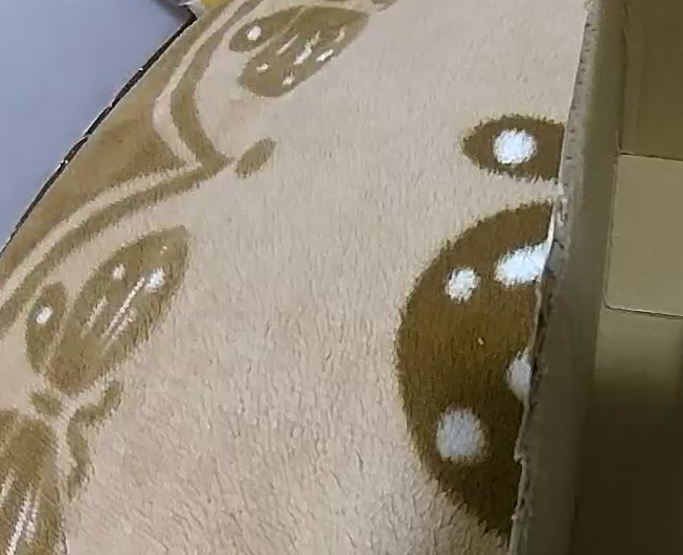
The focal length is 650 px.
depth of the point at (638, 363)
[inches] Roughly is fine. 7
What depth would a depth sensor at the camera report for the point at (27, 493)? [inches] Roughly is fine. 10
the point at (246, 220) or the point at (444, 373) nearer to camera point at (444, 373)
